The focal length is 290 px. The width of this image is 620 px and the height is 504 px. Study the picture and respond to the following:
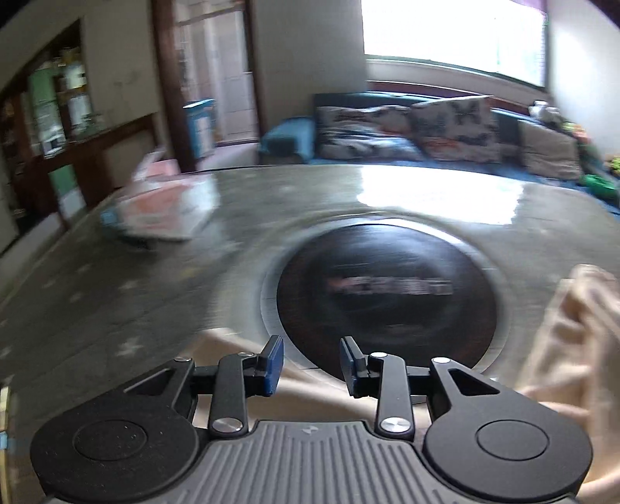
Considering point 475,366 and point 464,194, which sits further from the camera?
point 464,194

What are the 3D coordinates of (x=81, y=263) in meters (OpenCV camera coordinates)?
(-0.346, -0.014, 0.330)

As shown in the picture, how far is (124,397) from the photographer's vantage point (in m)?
0.064

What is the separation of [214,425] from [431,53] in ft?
9.997

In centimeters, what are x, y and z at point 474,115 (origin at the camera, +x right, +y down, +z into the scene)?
(109.3, -105.8, 149.1)

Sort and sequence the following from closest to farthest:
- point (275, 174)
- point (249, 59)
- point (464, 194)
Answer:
point (464, 194)
point (275, 174)
point (249, 59)

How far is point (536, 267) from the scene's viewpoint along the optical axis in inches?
10.44

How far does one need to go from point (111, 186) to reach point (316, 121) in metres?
1.835

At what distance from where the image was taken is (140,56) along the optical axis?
1490mm

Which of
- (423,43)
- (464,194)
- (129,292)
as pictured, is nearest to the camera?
(129,292)

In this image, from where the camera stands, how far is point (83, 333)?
228 millimetres

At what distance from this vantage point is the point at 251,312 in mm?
250

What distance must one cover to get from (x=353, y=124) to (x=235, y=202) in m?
1.497

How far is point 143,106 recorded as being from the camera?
1.781 meters

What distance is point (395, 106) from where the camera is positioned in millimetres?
1610

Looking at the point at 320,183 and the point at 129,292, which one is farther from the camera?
the point at 320,183

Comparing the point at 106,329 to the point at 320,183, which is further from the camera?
the point at 320,183

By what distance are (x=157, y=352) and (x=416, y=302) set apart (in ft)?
0.762

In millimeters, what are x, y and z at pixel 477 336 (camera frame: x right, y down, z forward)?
(141, 54, 210)

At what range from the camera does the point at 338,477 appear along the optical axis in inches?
1.87

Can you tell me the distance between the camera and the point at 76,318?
245mm

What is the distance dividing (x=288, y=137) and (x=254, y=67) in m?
0.955

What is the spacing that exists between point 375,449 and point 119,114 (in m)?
2.793
